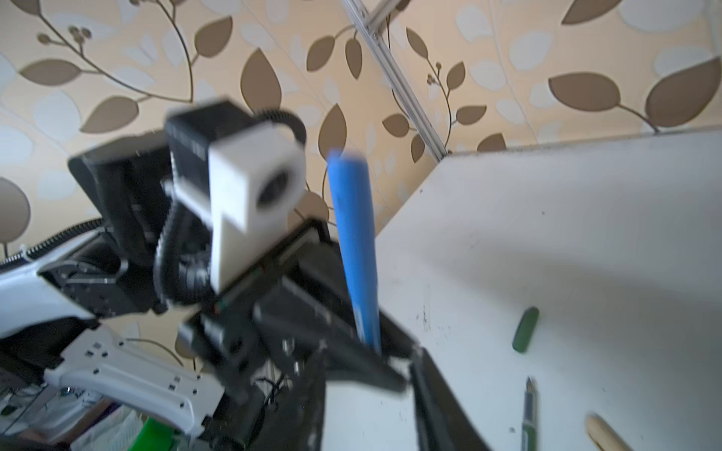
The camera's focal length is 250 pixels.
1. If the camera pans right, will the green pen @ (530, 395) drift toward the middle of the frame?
Yes.
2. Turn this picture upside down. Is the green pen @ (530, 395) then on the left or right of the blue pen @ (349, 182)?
Left.
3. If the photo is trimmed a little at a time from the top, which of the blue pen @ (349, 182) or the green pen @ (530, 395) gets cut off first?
The blue pen.
